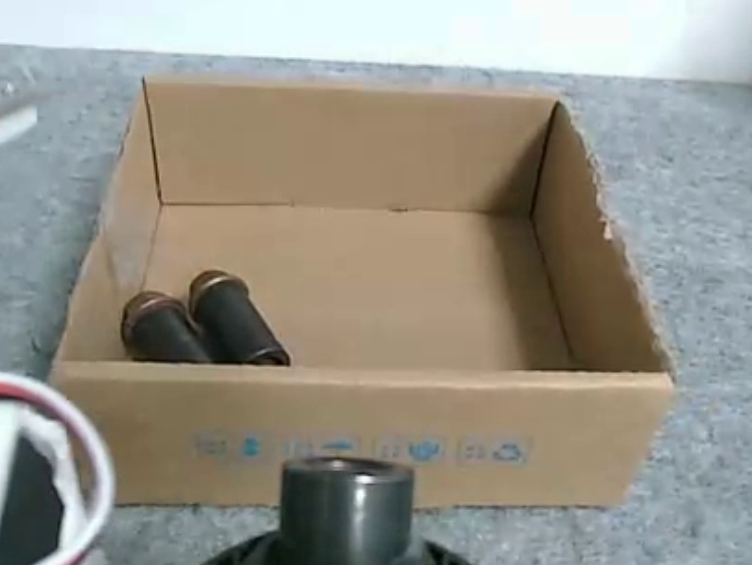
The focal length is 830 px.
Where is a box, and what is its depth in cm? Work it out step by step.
Location: (363, 439)
Edge pixels: (76, 288), (646, 296)
Size in the image = sqrt((646 - 76)^2 + (296 - 288)^2) = 570 px
True size ≈ 15.3 cm
Depth = focal length * true size / size in the image = 830 * 15.3 / 570 = 22.3 cm
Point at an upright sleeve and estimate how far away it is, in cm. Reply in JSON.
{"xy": [347, 510], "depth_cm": 11.3}
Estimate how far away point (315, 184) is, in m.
0.32
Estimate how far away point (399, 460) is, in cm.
21.8
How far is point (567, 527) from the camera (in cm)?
23.6
